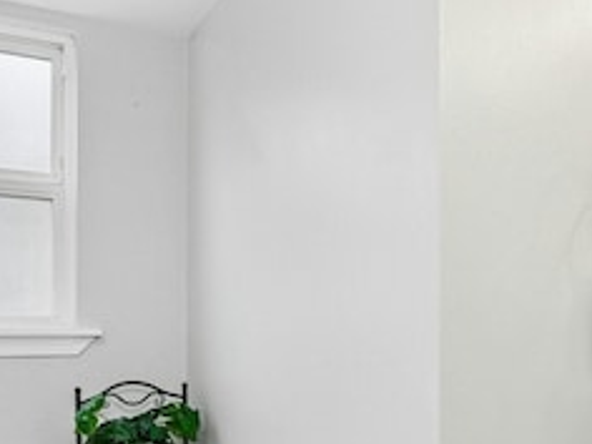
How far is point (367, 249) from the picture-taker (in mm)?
1499

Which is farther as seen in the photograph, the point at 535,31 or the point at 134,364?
the point at 134,364

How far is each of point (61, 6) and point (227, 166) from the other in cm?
81

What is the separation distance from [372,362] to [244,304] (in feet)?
2.40

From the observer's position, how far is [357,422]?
58.5 inches

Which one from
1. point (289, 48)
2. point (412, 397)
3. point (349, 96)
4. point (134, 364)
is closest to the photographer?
point (412, 397)

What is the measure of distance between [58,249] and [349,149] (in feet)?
4.45

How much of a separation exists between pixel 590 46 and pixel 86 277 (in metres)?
1.73

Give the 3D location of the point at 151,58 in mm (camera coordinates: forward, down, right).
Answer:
(2755, -545, -490)

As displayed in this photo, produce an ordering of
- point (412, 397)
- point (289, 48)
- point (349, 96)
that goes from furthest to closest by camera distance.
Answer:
point (289, 48) → point (349, 96) → point (412, 397)

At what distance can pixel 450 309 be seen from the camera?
4.16ft

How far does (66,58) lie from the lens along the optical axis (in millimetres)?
2669

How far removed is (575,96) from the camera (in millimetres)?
1474

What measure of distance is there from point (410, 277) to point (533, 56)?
0.48m

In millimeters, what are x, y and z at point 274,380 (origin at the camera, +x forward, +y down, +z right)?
(1881, 410, -52)

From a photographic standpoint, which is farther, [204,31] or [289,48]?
[204,31]

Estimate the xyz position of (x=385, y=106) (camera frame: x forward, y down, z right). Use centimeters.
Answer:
(148, -21, 18)

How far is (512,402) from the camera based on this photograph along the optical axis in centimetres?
131

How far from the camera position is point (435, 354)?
1260mm

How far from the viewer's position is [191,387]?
253 cm

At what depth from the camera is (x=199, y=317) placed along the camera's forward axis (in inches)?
98.0

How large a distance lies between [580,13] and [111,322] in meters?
1.74
